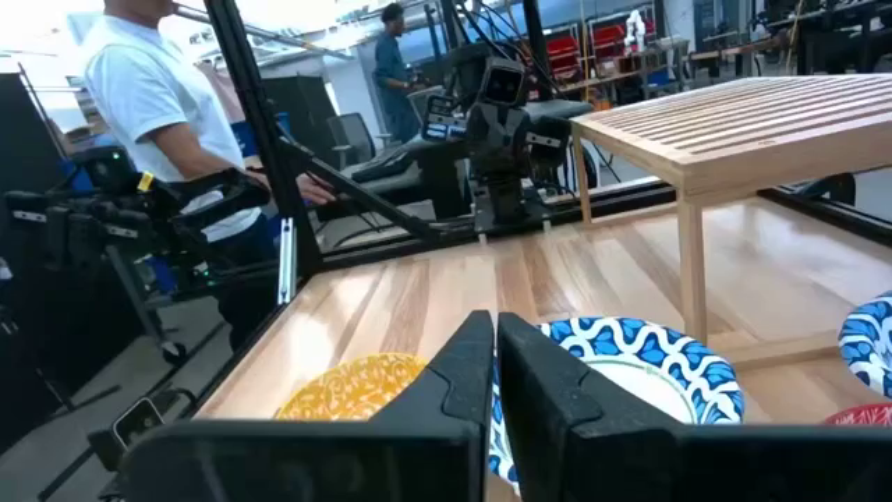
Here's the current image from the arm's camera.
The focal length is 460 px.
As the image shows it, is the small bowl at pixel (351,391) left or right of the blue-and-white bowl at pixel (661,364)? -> left
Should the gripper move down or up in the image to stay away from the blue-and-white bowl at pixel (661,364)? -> up
